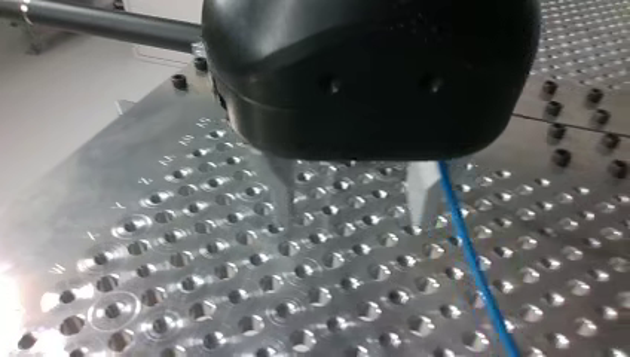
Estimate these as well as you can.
What distance is the perforated silvery metal table at (186,283) from the camera at? around 17.6 cm
Between the surface at (6,158) and the surface at (577,69), which is at greater depth? the surface at (6,158)
Compare the surface at (302,336) with the surface at (180,173): which one is closer to the camera? the surface at (302,336)
